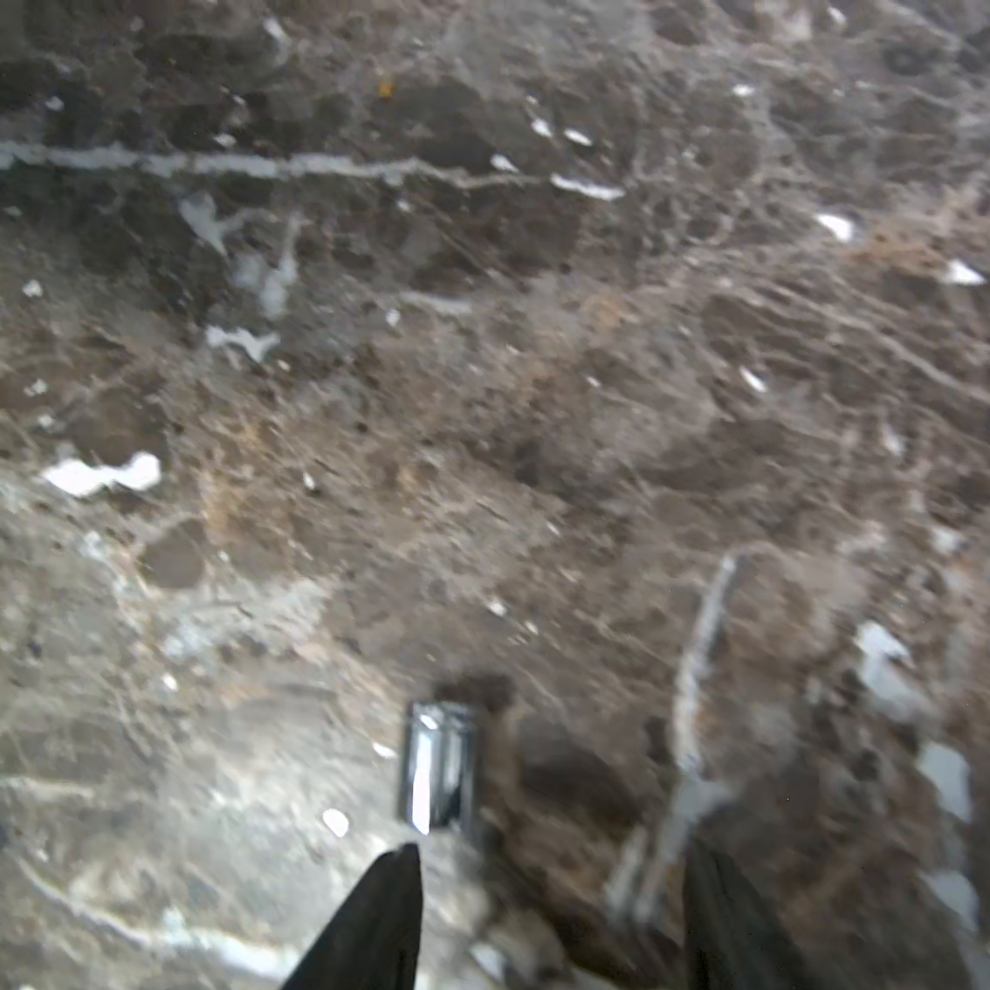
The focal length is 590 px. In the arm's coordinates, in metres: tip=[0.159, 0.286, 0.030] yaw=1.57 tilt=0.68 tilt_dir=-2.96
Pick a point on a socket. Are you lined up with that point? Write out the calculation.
Socket: at (440, 766)
Spot straight below the gripper: (563, 835)
Error right in the image ≈ -0.021 m
Error up in the image ≈ 0.014 m
Image right, in the arm's axes = (cos(yaw), sin(yaw)) = (cos(1.57), sin(1.57)) = (0.001, 1.000)
Image up, in the arm's axes = (-sin(yaw), cos(yaw)) = (-1.000, 0.001)
Move = error right * image right + error up * image up = -0.021 * (0.001, 1.000) + 0.014 * (-1.000, 0.001) = (-0.014, -0.021) m
Goal = tip + move = (0.159, 0.286) + (-0.014, -0.021) = (0.145, 0.265) m
Distance to move = sqrt((-0.014)^2 + (-0.021)^2) = 0.025 m
Lined up (within 0.02 m)? 0.025 >= 0.02, so no
